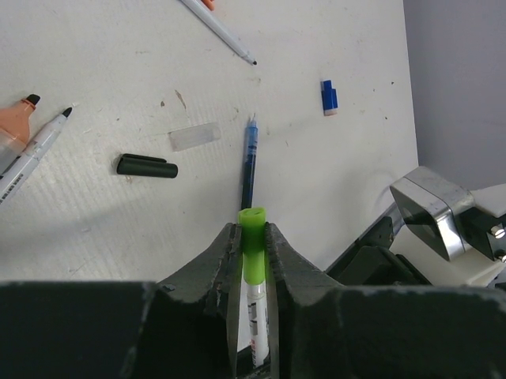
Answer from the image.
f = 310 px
Where along the depth axis is the light green pen cap seen at x=252, y=237, counting from the camera?
139 millimetres
Which of these is closer to the viewer: the blue pen or the orange marker?
the orange marker
Tell me how far into the scene the black cap seen at x=147, y=166 sits, measured from the camera.
209 millimetres
Could you tell me how far apart the blue cap seen at x=329, y=95 and the light green pen cap seen at x=252, y=237 really are?
272 millimetres
What is the maximum extent of the black cap seen at x=147, y=166?
41 millimetres
